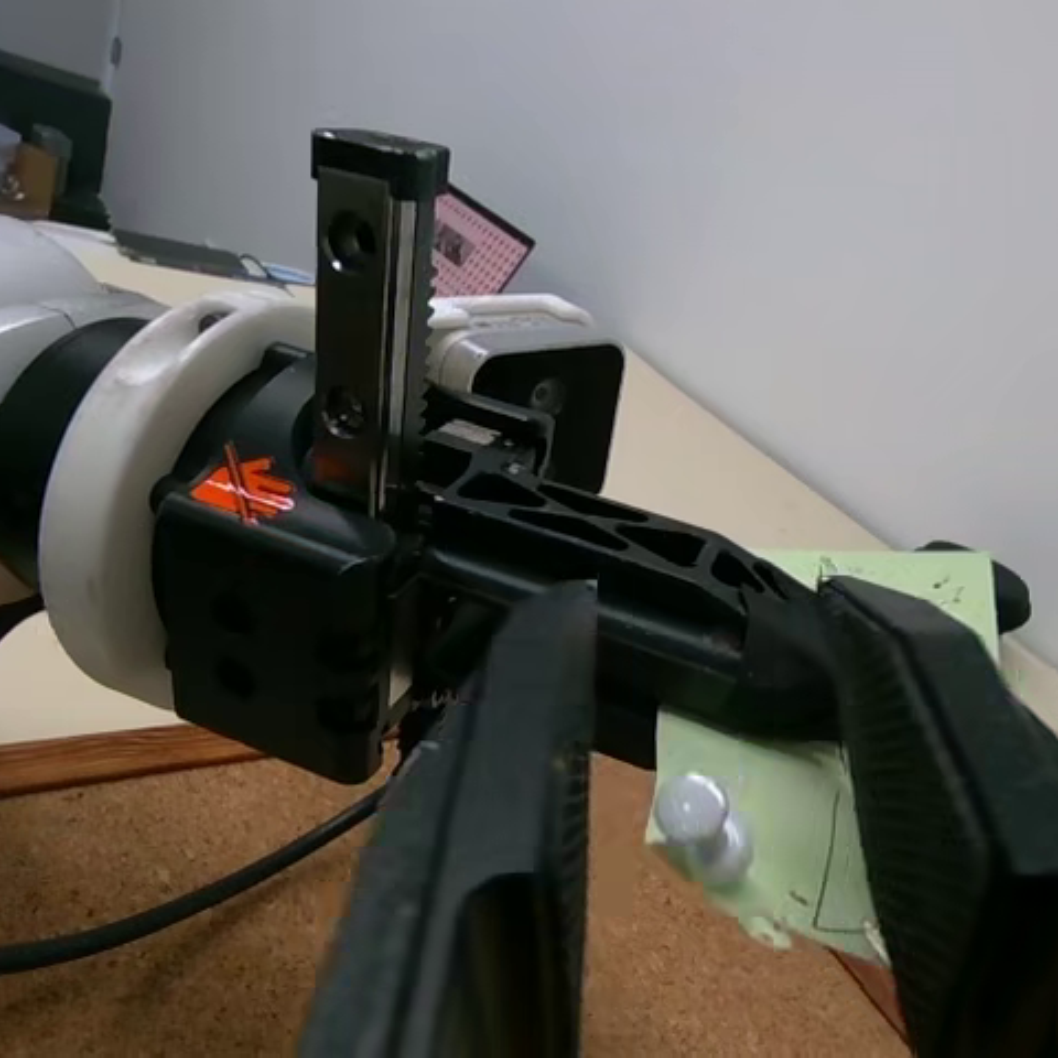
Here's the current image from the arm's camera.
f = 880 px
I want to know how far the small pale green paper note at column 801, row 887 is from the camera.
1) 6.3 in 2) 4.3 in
2)
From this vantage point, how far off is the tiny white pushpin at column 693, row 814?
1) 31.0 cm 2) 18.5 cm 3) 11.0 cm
3)
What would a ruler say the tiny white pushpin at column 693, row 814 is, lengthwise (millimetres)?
15 mm
